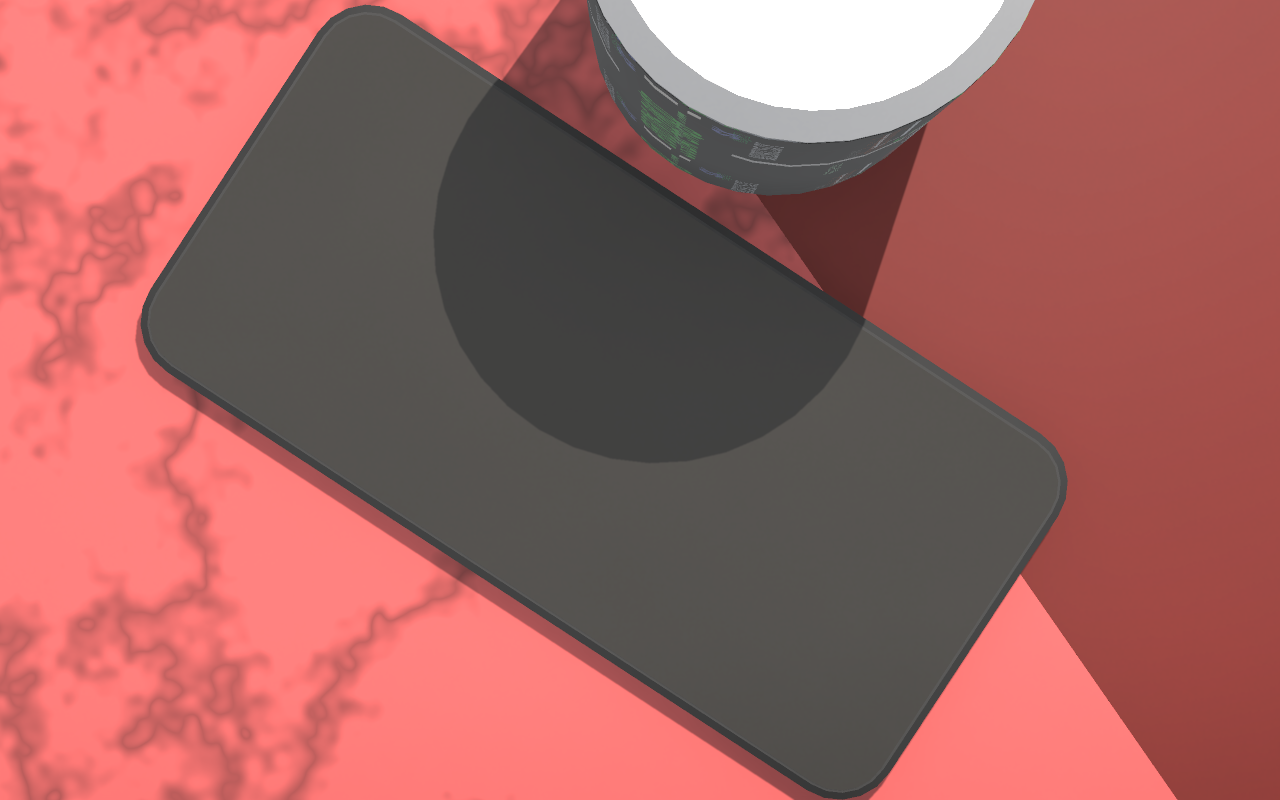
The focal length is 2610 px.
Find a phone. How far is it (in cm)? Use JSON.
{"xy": [603, 402], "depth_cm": 46.9}
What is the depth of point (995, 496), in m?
0.470
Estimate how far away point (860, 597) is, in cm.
47.0
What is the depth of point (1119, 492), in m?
0.478
